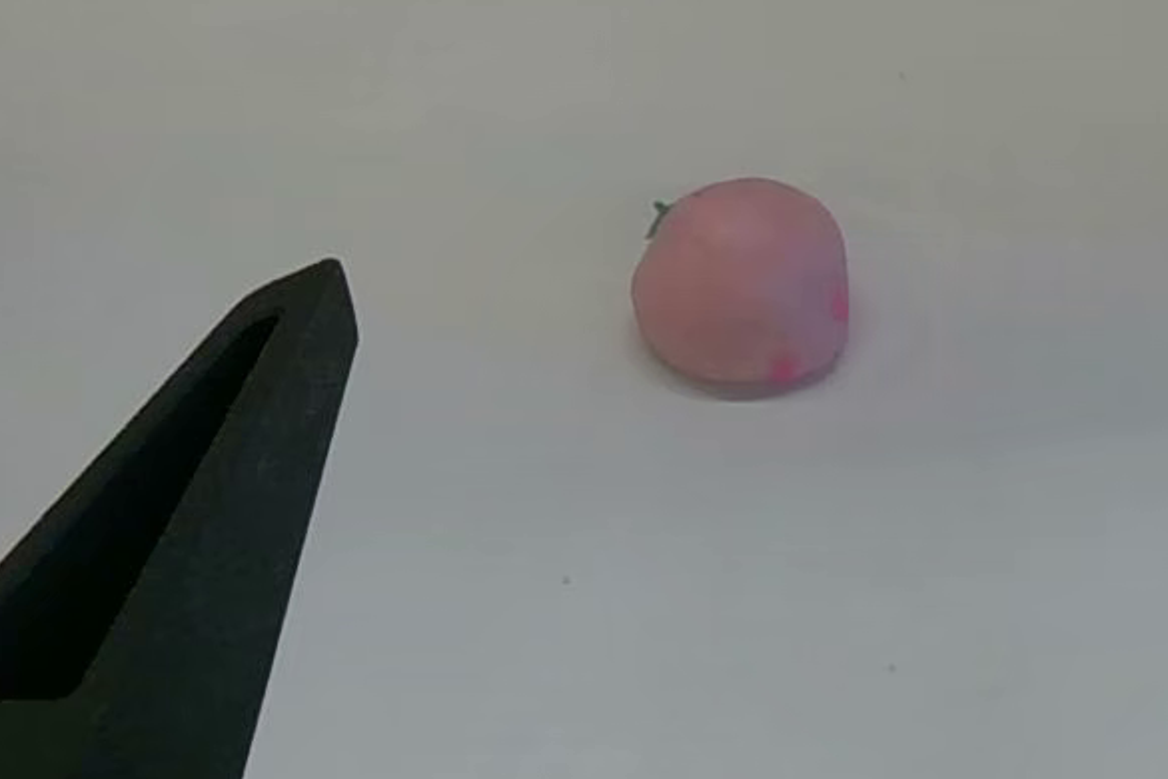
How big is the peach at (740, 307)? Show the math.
Physical size ~ 6.2 cm
Endpoints: (740, 178), (740, 398)
Size in pixels = 398 - 178 = 220 px
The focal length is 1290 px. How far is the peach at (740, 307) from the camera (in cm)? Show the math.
Depth = focal length * physical size / size in pixels = 1290 * 6.2 / 220 = 36.4 cm
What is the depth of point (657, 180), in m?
0.443
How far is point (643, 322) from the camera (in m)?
0.366
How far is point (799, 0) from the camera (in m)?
0.528
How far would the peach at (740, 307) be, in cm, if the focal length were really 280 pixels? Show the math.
Depth = focal length * physical size / size in pixels = 280 * 6.2 / 220 = 7.9 cm
